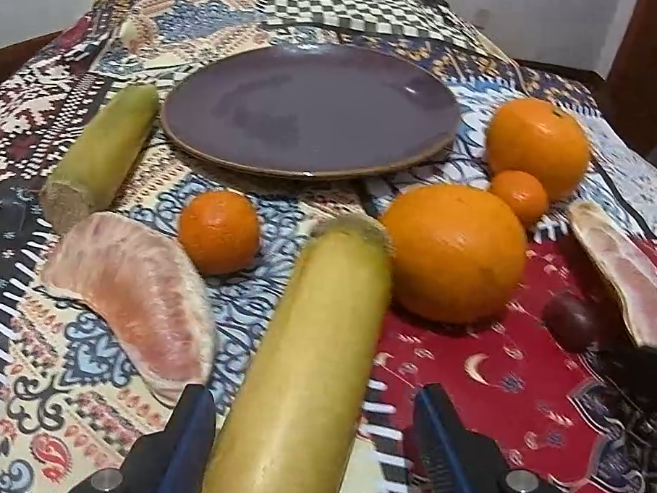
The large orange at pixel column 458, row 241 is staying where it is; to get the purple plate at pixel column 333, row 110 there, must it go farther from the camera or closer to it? closer
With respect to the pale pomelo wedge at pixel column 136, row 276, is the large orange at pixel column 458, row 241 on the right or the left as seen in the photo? right
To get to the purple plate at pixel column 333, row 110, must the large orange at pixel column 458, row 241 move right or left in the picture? left
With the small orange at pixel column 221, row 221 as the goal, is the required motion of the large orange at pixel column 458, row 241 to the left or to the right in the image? left
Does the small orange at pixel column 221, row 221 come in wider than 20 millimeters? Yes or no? yes
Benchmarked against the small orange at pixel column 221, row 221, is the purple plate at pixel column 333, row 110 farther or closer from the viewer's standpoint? farther
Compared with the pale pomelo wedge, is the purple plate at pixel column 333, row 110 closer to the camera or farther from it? farther
